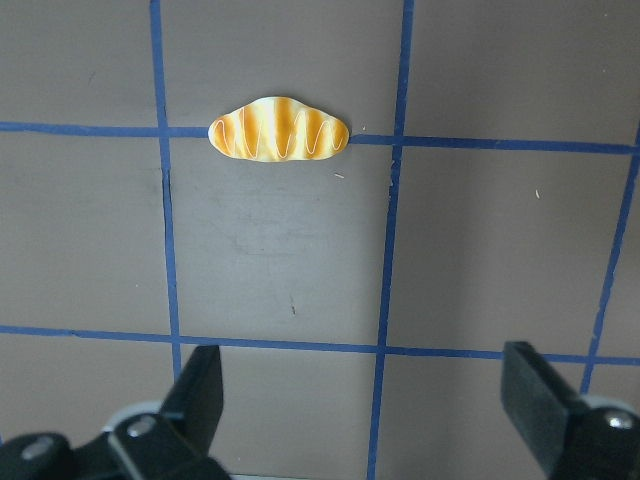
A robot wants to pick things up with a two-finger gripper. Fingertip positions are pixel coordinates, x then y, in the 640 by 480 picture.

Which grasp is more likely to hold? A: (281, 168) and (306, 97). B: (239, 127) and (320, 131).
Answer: A

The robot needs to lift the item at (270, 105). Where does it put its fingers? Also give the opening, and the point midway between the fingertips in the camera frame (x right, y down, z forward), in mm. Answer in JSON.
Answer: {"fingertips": [[278, 86], [281, 170]], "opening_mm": 80, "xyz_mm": [-48, -107, 461]}

